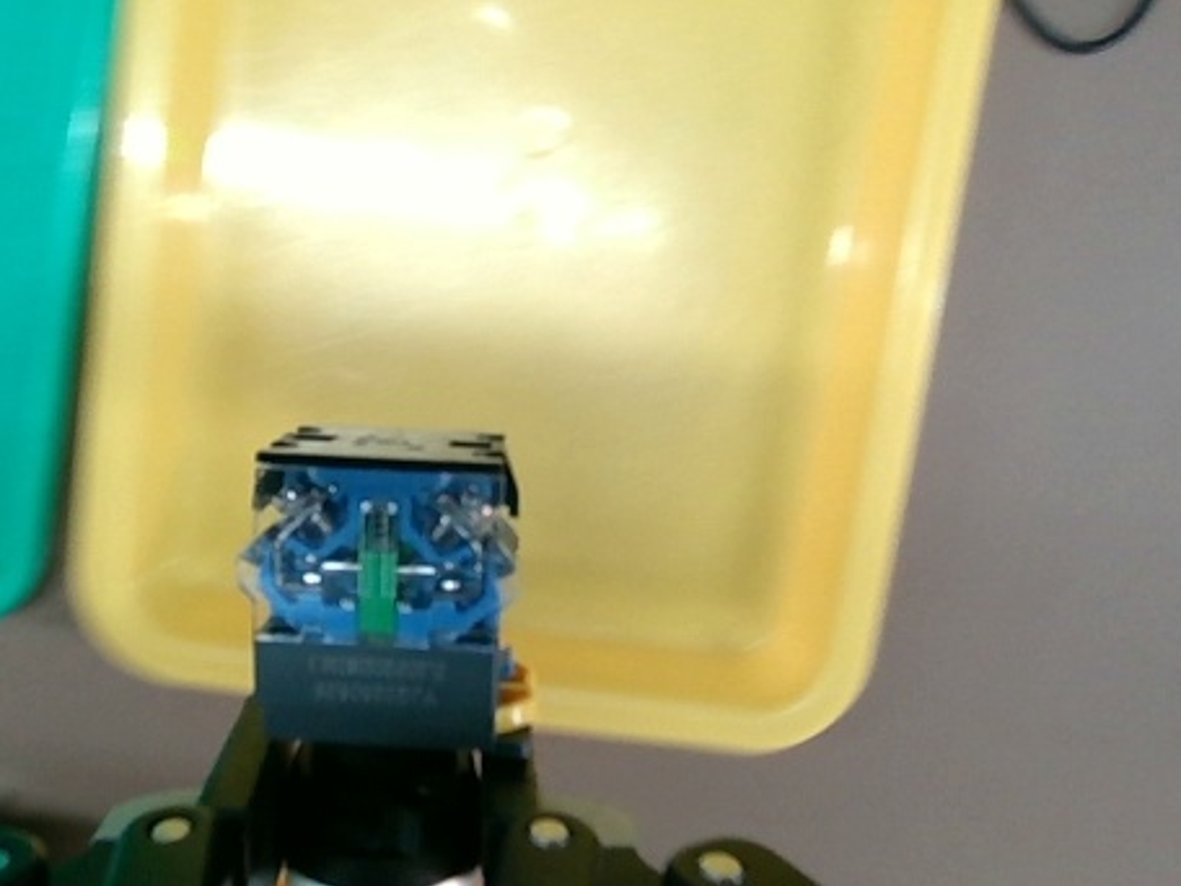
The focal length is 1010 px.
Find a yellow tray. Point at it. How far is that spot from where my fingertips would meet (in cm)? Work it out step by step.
Where the fingertips would meet: pixel (391, 760), depth ~ 16.4 cm
Yellow tray: pixel (550, 94), depth ~ 33.5 cm
Ahead = object depth - fingertip depth = 33.5 - 16.4 = 17.1 cm
Right of the fingertips ~ 4.2 cm
Down from the fingertips ~ -16.0 cm
Total distance = sqrt(ahead**2 + right**2 + down**2) = sqrt(17.1**2 + 4.2**2 + (-16.0)**2) = 23.8 cm
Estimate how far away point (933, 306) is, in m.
0.321
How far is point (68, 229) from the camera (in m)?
0.319
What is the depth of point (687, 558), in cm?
35.7
